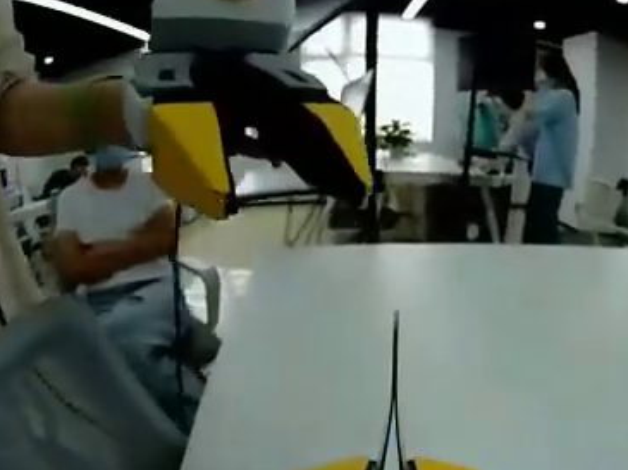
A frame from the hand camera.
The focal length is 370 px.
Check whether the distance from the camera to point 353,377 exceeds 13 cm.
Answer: Yes
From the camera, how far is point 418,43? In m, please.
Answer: I'd estimate 3.594 m.
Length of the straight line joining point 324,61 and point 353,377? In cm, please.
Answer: ~397.1 cm
